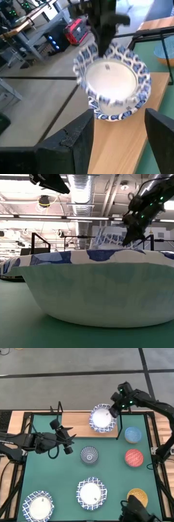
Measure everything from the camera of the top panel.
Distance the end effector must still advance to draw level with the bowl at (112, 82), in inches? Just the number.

11.4

